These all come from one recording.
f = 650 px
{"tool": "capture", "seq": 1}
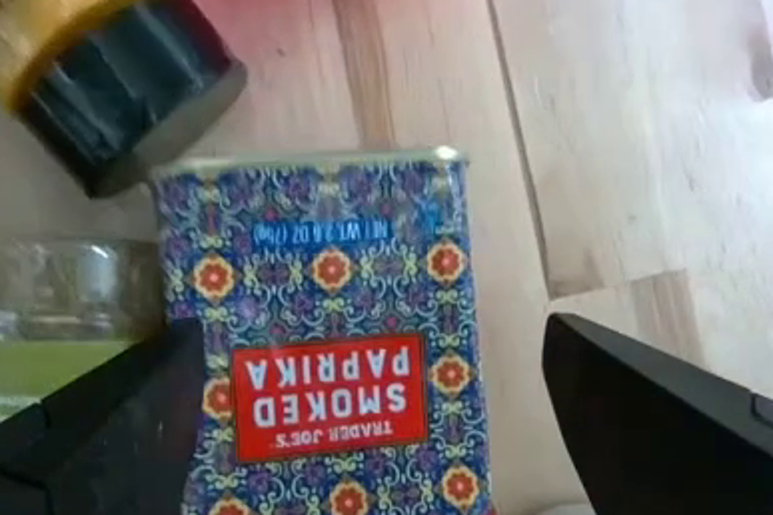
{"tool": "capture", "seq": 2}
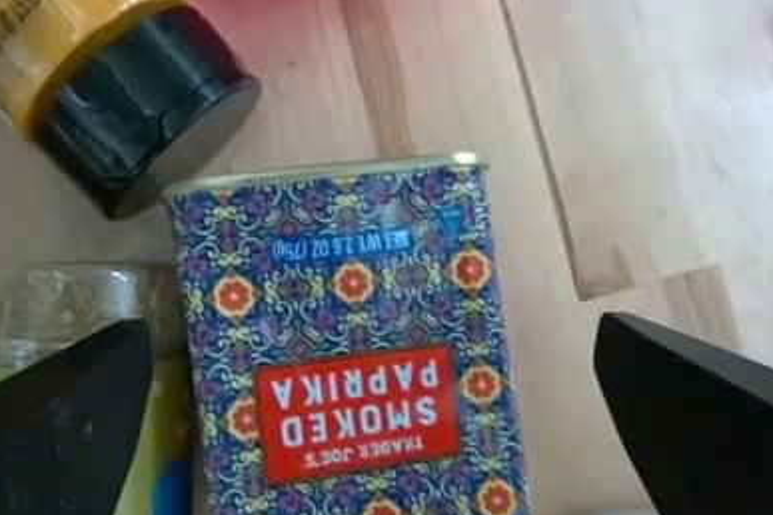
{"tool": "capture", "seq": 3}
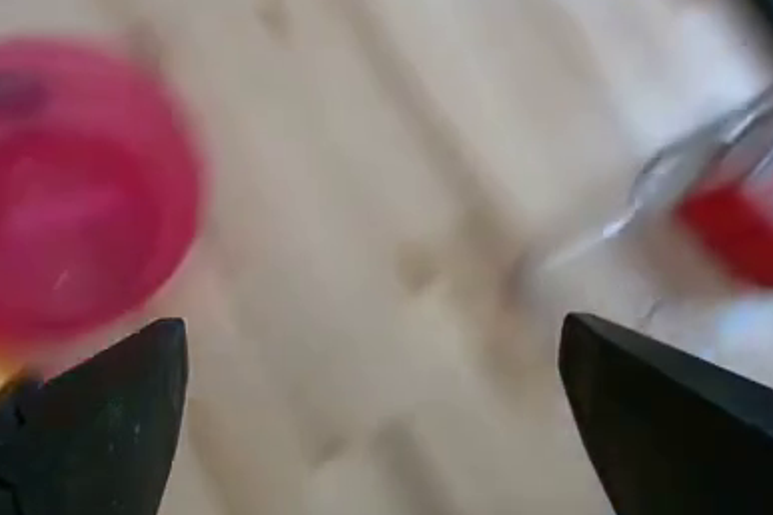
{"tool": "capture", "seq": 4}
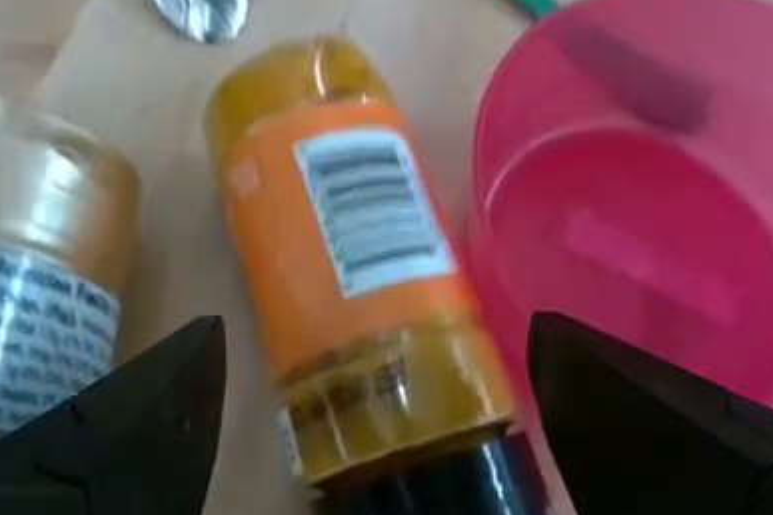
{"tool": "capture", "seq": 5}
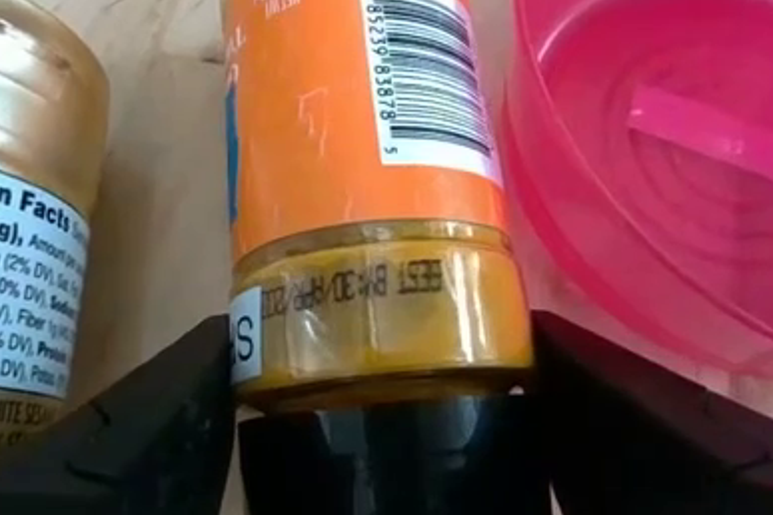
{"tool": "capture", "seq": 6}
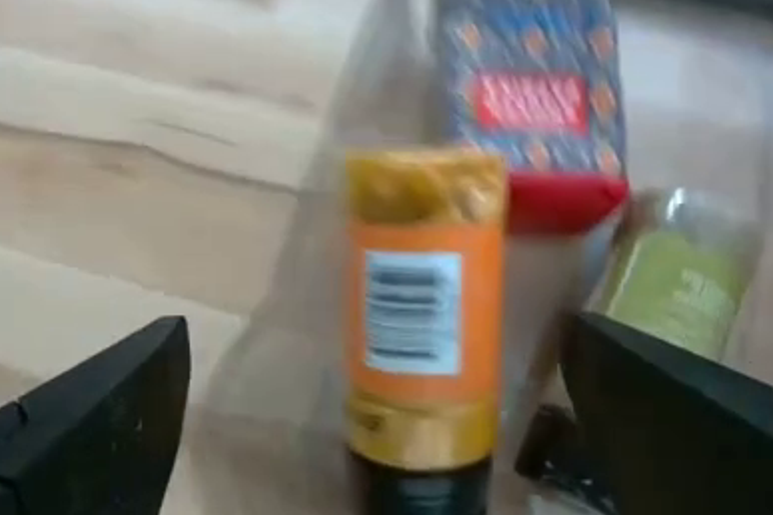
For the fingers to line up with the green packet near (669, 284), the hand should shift 9.7 centimeters to the right.
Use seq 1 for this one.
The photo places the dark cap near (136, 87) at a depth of 12.1 centimeters.
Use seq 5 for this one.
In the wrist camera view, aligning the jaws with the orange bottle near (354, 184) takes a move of 0.7 centimeters to the left and 3.1 centimeters up.
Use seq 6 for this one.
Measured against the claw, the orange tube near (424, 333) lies right.
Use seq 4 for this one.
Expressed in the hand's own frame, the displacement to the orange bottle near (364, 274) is 0.4 centimeters to the left, 0.9 centimeters up and 1.2 centimeters forward.
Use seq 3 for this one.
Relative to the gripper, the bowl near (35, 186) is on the left.
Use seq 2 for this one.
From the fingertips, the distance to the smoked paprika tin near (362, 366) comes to 1.2 centimeters.
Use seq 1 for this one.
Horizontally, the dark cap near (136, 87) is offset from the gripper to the left.
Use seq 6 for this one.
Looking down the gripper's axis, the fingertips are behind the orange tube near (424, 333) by 6.4 centimeters.
